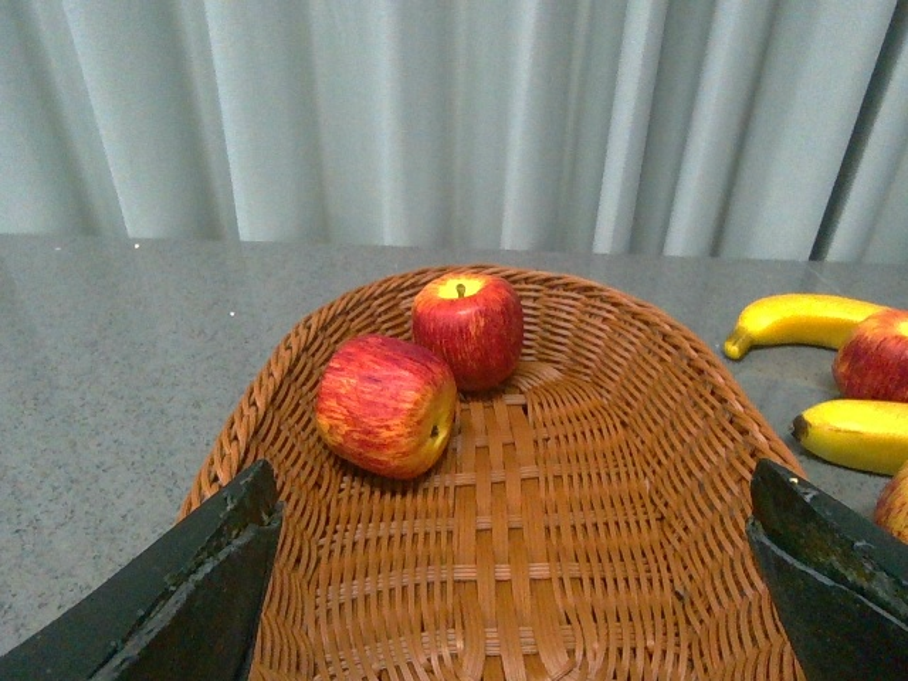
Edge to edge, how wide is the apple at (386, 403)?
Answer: ~69 millimetres
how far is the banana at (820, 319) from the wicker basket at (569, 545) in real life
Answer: ~311 millimetres
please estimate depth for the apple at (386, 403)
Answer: ~259 millimetres
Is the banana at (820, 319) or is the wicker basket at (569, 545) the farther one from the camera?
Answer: The banana
